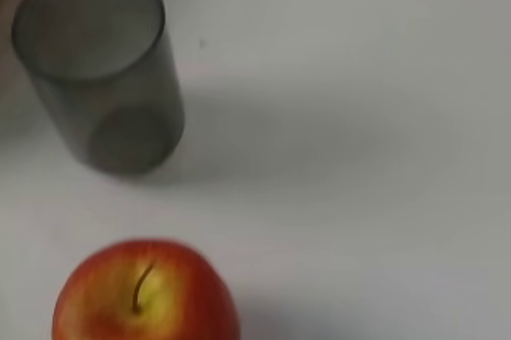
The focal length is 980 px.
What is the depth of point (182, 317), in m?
0.41
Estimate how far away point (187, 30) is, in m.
0.57
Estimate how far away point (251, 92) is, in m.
0.55
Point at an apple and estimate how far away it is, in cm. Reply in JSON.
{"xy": [146, 331], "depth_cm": 40.8}
